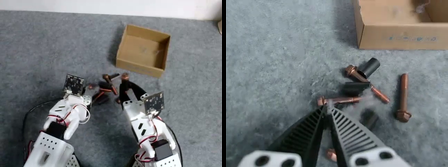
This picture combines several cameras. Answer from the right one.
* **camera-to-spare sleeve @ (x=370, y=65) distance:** 23 cm.
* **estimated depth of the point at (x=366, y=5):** 32 cm.
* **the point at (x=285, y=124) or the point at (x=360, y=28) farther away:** The point at (x=360, y=28).
